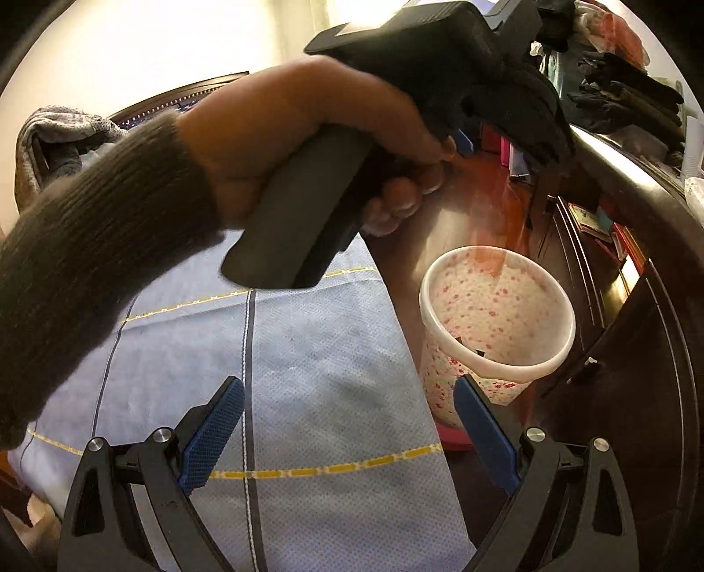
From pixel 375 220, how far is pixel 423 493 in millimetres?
135

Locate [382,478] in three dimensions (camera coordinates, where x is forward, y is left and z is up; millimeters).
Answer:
(119, -18, -93)

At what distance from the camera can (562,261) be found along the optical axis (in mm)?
572

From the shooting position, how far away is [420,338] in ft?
2.605

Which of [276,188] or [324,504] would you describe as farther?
[324,504]

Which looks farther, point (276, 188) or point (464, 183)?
point (464, 183)

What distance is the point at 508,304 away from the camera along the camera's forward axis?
0.407 metres

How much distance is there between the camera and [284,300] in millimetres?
218

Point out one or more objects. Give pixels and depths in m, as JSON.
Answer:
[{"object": "bin", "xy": [497, 326], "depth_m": 0.447}, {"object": "blue cloth", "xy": [308, 352], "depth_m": 0.181}]

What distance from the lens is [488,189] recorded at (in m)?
1.514

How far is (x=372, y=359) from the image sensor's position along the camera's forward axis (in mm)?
172

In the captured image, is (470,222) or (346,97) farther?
(470,222)

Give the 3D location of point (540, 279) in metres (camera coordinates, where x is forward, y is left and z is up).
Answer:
(0.330, -0.292, 0.034)

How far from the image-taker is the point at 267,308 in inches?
8.44

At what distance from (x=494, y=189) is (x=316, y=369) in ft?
6.108

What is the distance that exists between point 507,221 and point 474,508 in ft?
4.397

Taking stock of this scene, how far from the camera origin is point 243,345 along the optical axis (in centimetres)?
19.0

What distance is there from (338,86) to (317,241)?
0.053m
